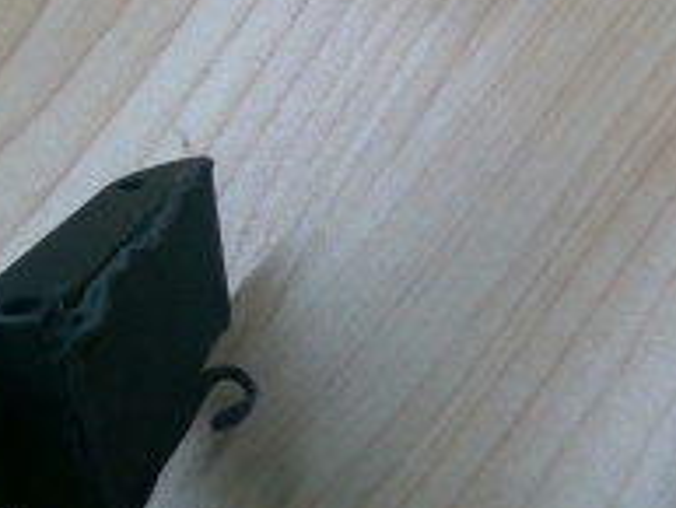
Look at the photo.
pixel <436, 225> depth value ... 10.6 centimetres
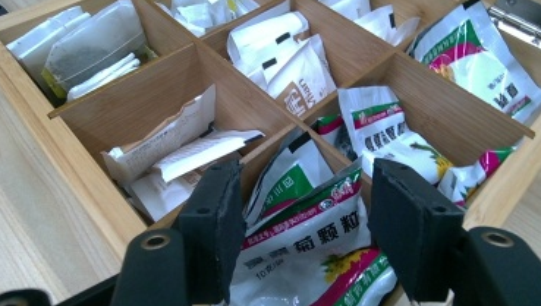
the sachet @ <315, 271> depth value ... 11.5 centimetres
